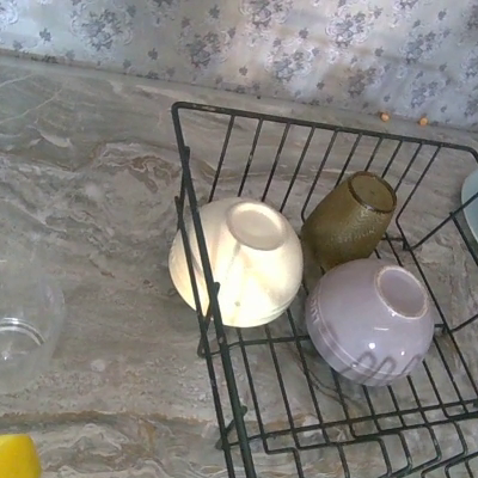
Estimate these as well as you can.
Looking at this photo directly, which side of the picture is the glossy glazed lilac bowl at (368, 308) on, left or right? Answer: right
Would a small pan to the right move the olive-brown dimpled cup closer to the edge of the picture? Answer: no
Going by the picture, should the glossy glazed lilac bowl at (368, 308) be shifted left or right to make it less off-centre? Answer: left
To shove the olive-brown dimpled cup toward the middle of the image, which side of it do you press on, right or left? Answer: right
